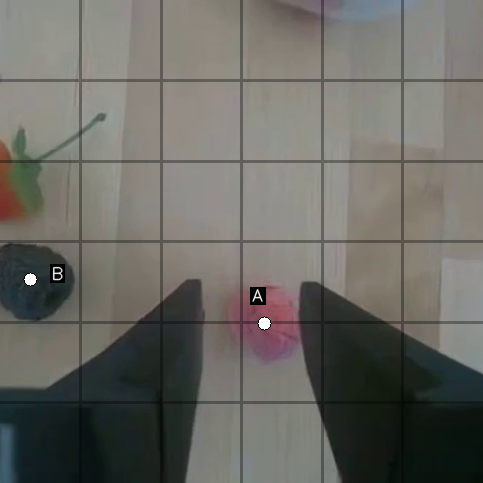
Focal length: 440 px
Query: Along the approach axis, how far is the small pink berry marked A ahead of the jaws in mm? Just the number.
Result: 40
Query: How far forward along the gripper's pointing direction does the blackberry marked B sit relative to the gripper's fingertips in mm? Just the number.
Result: 27
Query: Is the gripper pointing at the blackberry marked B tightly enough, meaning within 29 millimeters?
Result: No
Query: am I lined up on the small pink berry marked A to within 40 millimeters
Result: Yes
